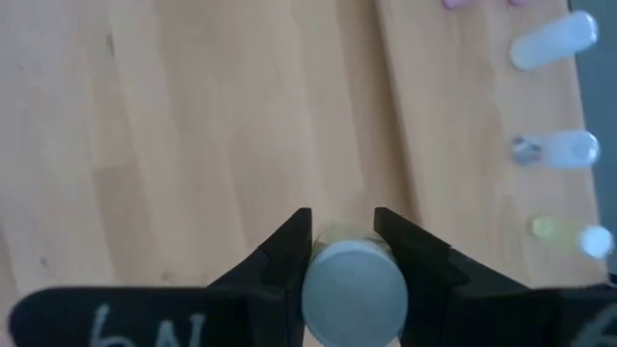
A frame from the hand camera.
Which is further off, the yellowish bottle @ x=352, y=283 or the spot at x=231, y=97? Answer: The spot at x=231, y=97.
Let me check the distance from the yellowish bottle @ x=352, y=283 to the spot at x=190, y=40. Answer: 33.0 cm.
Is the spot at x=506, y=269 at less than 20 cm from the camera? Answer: No.
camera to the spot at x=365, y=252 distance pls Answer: 7.4 cm.
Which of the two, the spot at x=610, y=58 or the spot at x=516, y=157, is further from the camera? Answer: The spot at x=610, y=58.
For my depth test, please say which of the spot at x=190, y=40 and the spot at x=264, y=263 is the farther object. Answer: The spot at x=190, y=40.
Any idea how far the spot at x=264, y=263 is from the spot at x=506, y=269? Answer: 34.7 cm.
